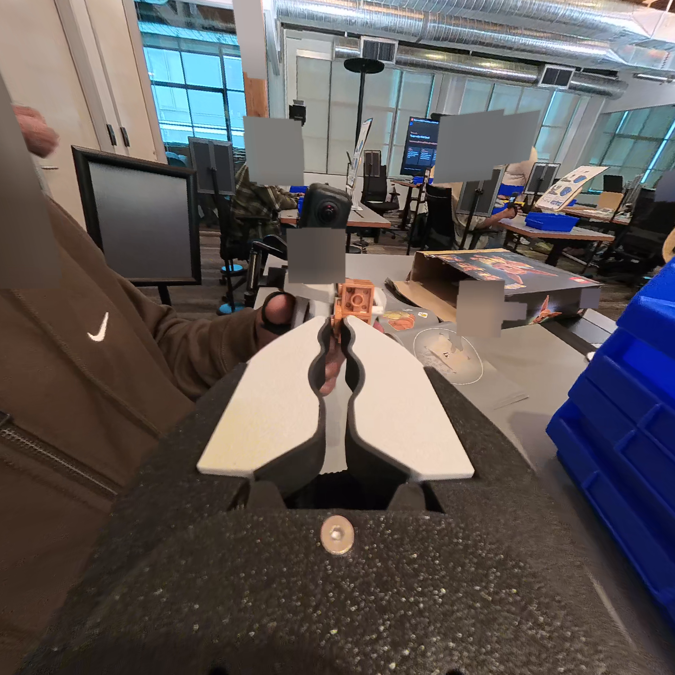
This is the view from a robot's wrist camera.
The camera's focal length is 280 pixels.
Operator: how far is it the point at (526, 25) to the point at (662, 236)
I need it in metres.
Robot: approx 3.573 m
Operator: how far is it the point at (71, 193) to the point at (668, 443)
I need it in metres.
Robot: approx 3.004 m
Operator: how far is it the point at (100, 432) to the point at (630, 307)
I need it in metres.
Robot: approx 0.404 m
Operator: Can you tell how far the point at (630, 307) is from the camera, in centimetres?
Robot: Looks like 22.0 cm.
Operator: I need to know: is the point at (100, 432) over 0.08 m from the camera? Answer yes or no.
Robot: Yes.
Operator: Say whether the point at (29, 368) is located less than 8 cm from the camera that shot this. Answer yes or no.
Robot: No.
